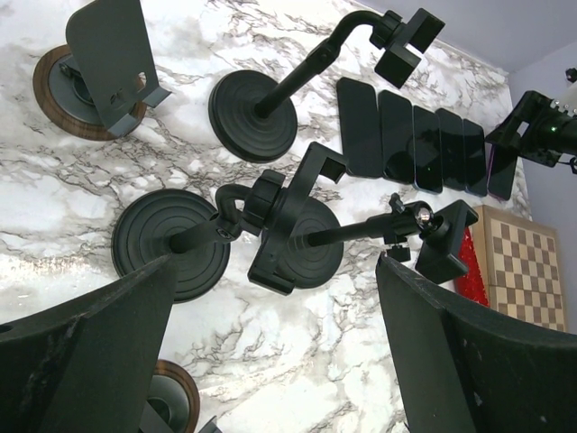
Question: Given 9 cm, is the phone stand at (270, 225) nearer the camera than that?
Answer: no

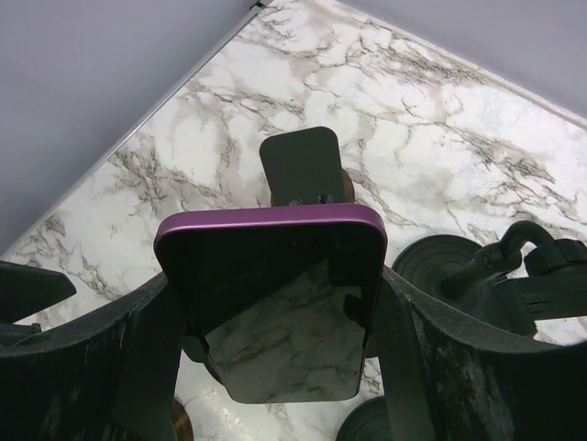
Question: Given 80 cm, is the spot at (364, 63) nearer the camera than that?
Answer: yes

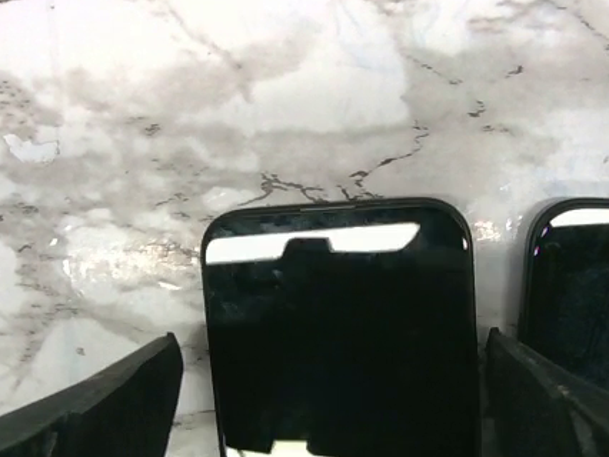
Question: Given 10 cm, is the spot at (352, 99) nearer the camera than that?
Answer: no

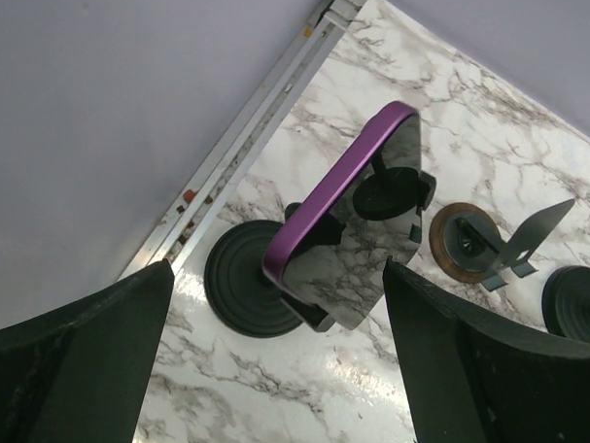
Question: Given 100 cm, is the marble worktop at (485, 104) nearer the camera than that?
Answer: yes

